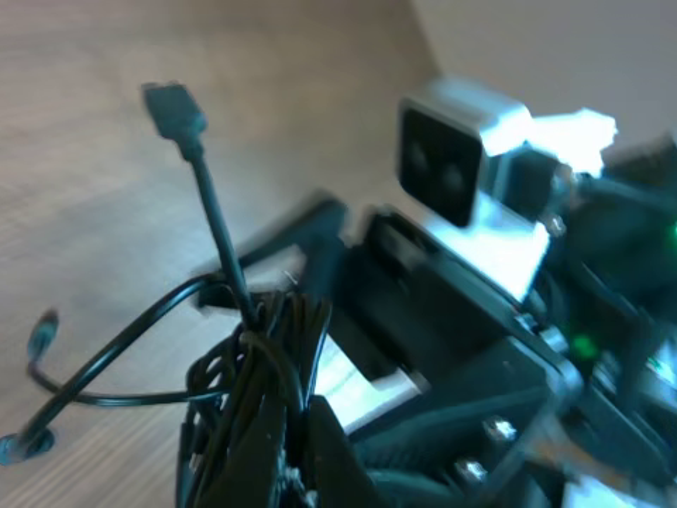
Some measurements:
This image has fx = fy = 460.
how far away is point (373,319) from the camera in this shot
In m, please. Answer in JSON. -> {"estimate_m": 0.204}
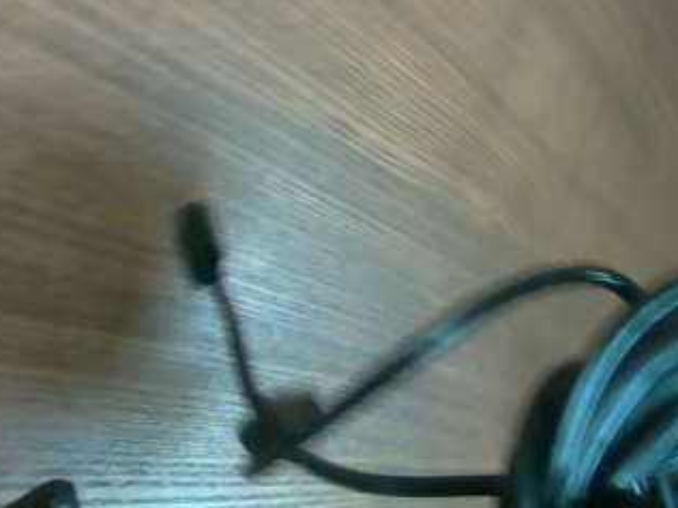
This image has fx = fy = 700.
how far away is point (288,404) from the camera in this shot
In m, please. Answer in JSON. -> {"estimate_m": 0.257}
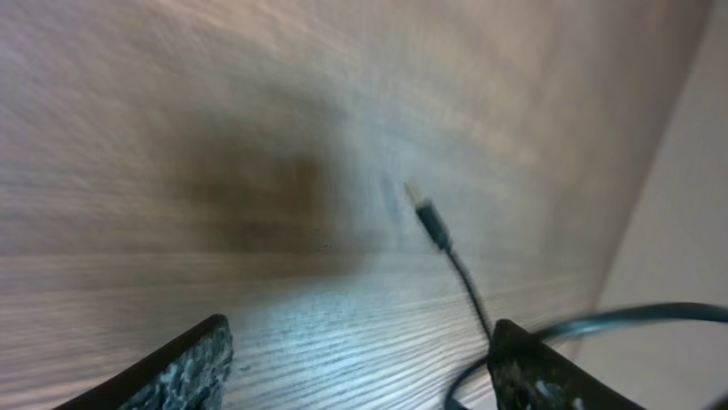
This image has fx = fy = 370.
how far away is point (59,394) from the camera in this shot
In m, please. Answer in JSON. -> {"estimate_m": 0.123}
